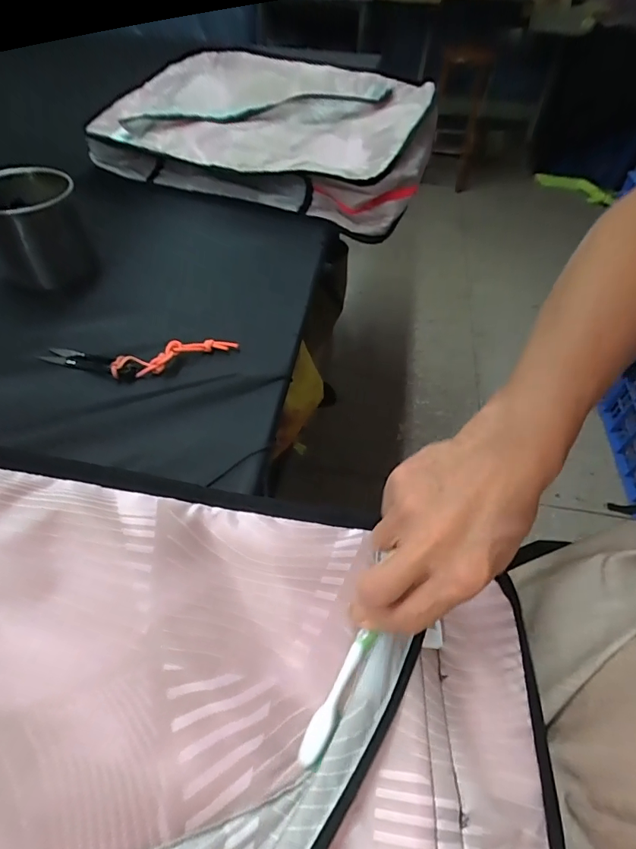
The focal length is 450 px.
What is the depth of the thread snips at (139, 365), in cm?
43.1
